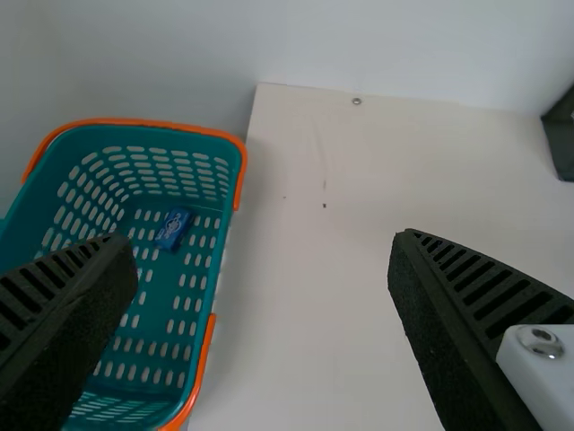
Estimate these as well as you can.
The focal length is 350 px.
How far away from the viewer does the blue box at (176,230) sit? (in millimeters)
I'd say 599 millimeters.
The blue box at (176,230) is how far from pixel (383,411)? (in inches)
Around 16.2 inches, point to point.
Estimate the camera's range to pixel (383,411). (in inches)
Roughly 15.1 inches from the viewpoint.
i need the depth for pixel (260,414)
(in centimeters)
It's roughly 37.8 centimeters from the lens.
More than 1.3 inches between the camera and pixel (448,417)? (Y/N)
Y
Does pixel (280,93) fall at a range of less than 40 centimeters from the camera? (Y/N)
N
